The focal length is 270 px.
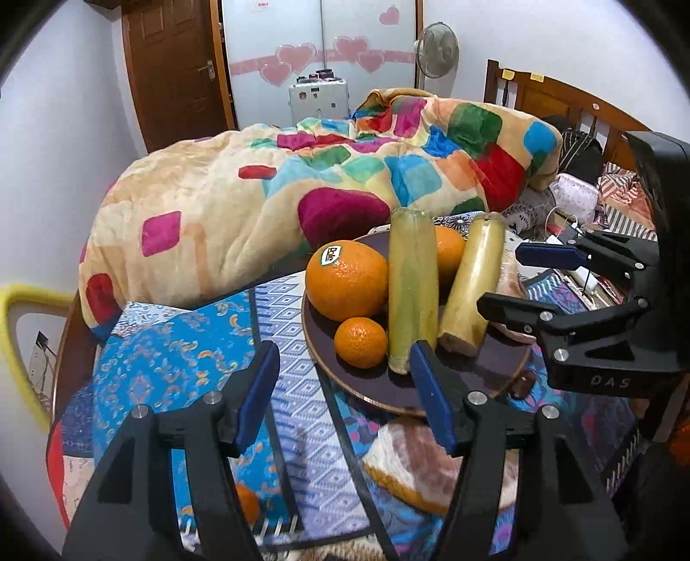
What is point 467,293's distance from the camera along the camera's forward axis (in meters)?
0.169

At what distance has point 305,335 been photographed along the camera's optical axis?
19.0 centimetres

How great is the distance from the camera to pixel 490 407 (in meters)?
0.064

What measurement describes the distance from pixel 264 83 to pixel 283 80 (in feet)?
0.445

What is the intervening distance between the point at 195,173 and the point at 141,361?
1.659 feet

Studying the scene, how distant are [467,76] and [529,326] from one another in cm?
192.9

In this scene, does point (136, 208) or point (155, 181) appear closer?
point (136, 208)

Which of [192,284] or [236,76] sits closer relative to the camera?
[192,284]

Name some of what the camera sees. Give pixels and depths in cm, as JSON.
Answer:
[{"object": "colourful patchwork blanket", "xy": [268, 203], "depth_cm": 40.1}]

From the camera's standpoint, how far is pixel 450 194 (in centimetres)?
48.2

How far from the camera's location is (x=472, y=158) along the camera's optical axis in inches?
21.77

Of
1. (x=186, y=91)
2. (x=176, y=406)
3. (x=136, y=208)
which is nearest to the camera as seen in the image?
(x=176, y=406)

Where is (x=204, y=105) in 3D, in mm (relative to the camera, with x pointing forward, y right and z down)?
(1742, -1268, -1545)

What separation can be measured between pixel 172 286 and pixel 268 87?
1.745 metres

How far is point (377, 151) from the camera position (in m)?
0.557

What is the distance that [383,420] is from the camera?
6.21 inches

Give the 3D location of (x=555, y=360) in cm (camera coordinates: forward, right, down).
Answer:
(8.1, 8.7, 3.4)

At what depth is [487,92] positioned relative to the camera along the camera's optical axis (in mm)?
1145
